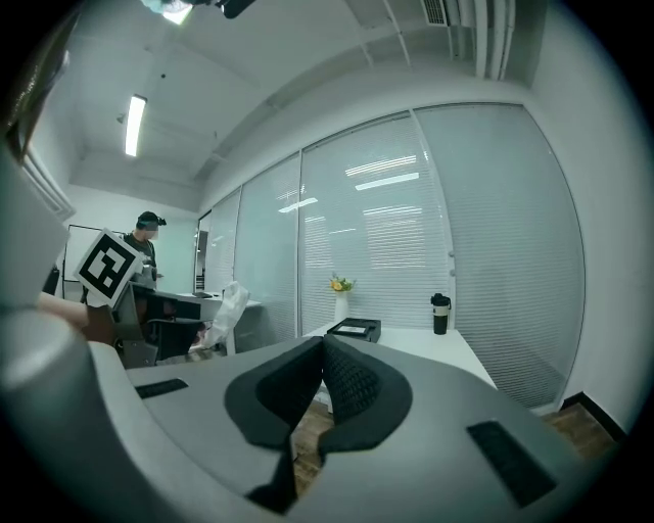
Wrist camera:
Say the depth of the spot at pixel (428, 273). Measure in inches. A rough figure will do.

Approx. 32in

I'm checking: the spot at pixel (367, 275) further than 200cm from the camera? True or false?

False

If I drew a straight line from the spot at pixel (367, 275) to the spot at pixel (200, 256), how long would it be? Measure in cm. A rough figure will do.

Approx. 350cm

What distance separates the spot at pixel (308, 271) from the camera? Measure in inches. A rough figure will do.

Approx. 48in

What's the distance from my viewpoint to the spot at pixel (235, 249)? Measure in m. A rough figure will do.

Approx. 1.81m

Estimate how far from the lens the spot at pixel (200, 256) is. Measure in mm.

Approx. 2786mm

